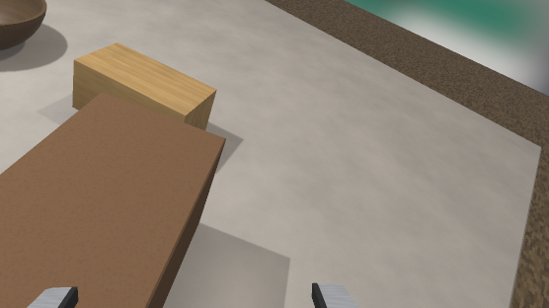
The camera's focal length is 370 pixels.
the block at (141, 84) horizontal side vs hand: left
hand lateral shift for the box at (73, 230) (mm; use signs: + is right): -48
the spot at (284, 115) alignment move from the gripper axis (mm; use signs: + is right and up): [69, 4]
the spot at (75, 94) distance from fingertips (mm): 237
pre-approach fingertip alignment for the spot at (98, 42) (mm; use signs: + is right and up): [-135, 81]
